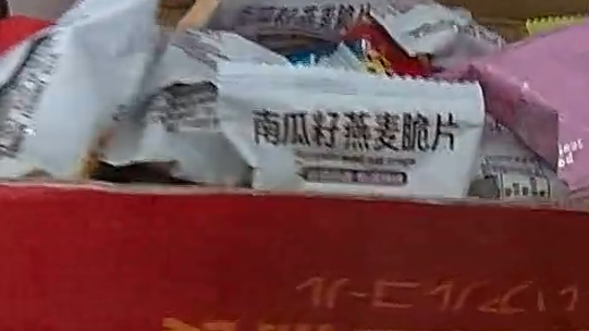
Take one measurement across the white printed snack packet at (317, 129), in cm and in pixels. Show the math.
Actual span: about 6.2 cm
Opposite edges: (221, 125), (480, 137)
Span in the image = sqrt((480 - 221)^2 + (137 - 125)^2) = 259 px
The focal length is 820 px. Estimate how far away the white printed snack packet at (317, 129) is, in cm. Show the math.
Depth = focal length * actual span / span in the image = 820 * 6.2 / 259 = 19.6 cm
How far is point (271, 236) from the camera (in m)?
0.155
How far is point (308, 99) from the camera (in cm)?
18.8
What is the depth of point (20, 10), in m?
0.279
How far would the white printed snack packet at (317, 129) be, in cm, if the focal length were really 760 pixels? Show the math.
Depth = focal length * actual span / span in the image = 760 * 6.2 / 259 = 18.2 cm
